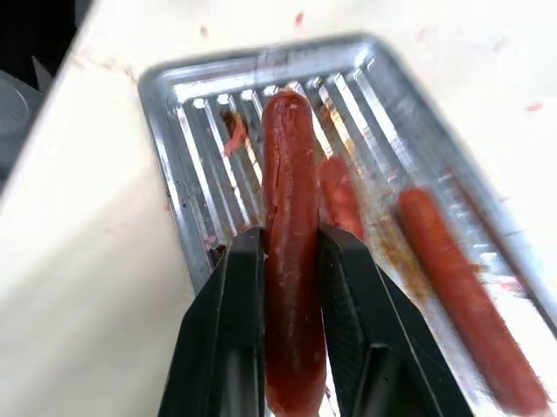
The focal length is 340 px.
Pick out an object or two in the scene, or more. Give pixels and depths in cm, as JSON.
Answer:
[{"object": "sausage", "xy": [291, 261], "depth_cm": 8.4}]

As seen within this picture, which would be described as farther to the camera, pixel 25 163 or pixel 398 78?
pixel 398 78

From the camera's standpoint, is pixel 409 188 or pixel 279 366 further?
pixel 409 188

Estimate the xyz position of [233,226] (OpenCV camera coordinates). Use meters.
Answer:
(-0.017, 0.008, 0.151)

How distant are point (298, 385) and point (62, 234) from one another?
118 millimetres

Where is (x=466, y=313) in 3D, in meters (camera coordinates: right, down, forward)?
(0.077, 0.042, 0.135)

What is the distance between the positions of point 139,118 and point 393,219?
0.134 meters

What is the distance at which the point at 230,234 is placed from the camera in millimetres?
149

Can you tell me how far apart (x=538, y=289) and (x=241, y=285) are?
14.9cm

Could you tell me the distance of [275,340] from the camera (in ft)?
0.261

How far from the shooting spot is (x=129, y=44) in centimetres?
19.4

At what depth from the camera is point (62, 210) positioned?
14.7 centimetres

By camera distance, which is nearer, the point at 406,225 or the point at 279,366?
the point at 279,366

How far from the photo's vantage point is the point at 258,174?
164 mm

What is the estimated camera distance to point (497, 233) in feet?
0.518

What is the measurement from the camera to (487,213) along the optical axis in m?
0.162

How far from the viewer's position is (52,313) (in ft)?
0.423

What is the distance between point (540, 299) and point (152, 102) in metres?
0.199
